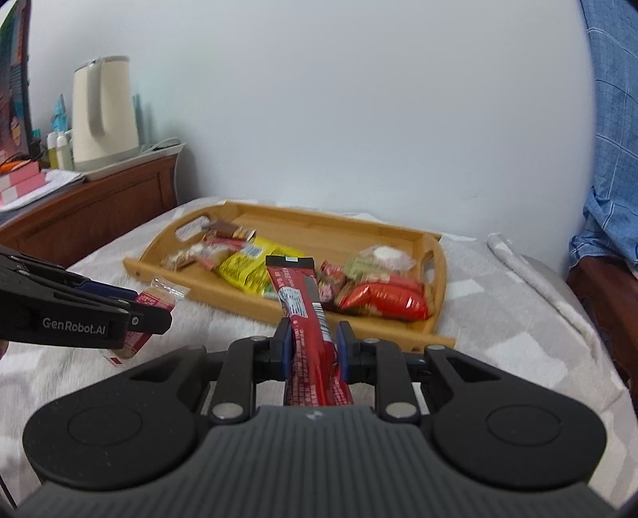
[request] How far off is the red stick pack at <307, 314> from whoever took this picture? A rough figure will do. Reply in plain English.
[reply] It's 0.15 meters away.
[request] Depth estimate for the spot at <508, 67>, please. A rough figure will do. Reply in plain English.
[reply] 0.39 meters or so.
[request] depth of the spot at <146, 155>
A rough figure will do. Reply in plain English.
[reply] Maybe 0.56 meters.
